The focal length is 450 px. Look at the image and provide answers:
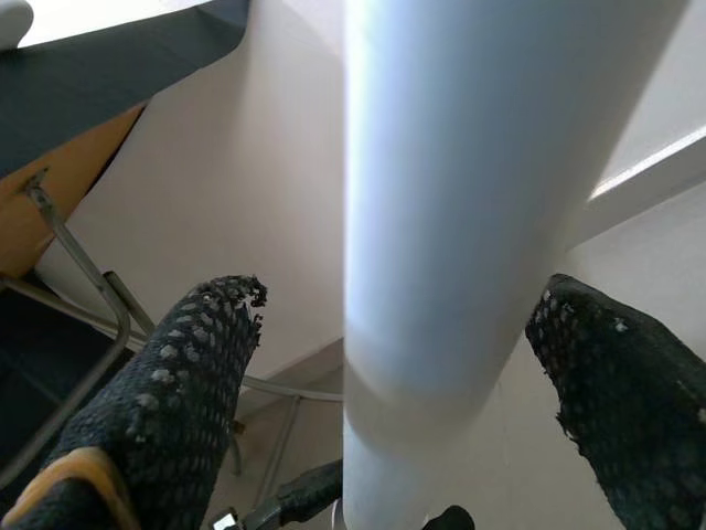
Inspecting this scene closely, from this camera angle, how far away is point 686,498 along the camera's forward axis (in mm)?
60

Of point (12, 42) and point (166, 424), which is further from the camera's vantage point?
point (12, 42)

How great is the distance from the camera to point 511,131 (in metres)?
0.058

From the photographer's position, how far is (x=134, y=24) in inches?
20.39

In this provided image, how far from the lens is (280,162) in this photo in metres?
0.813

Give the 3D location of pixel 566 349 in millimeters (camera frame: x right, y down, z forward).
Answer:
(39, 16, 81)

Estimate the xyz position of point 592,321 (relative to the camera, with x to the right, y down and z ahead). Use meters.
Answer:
(0.042, 0.010, 0.077)

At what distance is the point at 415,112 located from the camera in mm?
61

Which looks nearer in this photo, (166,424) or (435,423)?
(166,424)

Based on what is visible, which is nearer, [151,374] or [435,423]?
[151,374]

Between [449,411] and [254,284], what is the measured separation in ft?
0.158

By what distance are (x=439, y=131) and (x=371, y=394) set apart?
0.055 meters

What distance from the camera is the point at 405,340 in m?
0.079

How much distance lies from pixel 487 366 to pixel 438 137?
4.8cm

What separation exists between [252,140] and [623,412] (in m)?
0.802

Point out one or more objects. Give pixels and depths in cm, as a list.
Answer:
- tube [474, 166]: 6.3 cm

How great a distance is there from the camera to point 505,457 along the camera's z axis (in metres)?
0.633

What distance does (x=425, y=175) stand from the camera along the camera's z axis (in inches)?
2.57
